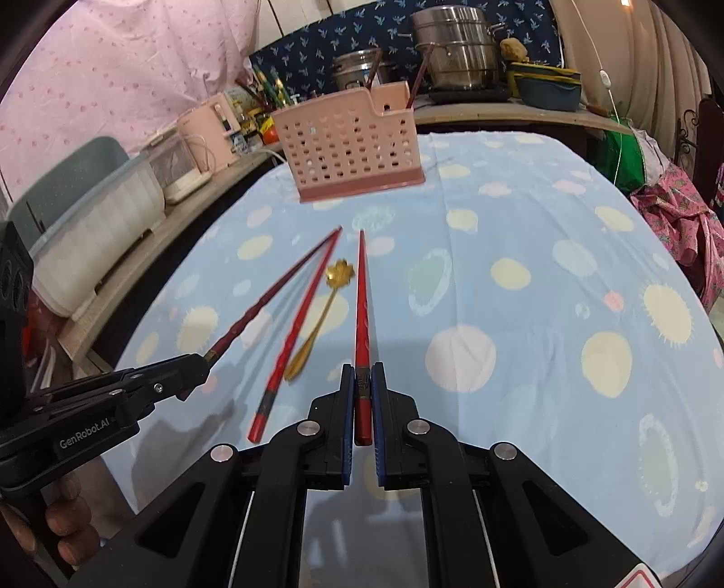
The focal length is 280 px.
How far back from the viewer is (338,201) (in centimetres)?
35.6

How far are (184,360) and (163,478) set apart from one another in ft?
0.40

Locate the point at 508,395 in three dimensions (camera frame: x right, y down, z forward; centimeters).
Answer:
(8.4, 5.3, 14.1)

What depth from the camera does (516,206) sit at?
258 millimetres

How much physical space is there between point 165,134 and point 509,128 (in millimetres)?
945

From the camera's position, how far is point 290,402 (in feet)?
0.58

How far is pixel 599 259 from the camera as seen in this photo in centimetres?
18.2

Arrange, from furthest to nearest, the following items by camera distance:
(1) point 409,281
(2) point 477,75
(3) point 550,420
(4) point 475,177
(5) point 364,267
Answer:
(2) point 477,75 > (4) point 475,177 > (5) point 364,267 > (1) point 409,281 > (3) point 550,420

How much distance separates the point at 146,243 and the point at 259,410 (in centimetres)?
50.0

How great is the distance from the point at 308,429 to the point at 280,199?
0.43 meters

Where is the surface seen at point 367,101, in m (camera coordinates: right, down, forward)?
(0.005, -0.247, 0.276)

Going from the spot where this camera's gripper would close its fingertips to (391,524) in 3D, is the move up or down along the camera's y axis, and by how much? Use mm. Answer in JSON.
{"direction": "down", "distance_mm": 76}

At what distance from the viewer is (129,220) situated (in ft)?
1.36

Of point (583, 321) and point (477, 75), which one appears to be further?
point (477, 75)

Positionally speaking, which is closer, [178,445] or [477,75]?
[178,445]

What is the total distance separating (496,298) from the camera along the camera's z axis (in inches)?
7.47

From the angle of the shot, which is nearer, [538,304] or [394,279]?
[538,304]

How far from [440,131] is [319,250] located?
59.0cm

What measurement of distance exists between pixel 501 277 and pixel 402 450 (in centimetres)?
17.7

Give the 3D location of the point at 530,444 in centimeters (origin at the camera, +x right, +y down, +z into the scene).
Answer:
(9.0, 7.6, 11.8)

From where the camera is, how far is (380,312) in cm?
21.1

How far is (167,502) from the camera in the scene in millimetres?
39

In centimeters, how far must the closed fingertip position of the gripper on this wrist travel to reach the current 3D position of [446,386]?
5.8

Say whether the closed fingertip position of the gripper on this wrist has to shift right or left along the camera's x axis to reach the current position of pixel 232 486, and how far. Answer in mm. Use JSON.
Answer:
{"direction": "left", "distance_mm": 33}

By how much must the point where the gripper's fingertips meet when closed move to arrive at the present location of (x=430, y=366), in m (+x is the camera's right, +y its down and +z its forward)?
(0.040, 0.003, 0.041)

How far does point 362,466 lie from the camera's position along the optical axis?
0.448 feet

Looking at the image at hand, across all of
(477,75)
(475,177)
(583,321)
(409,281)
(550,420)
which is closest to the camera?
(550,420)
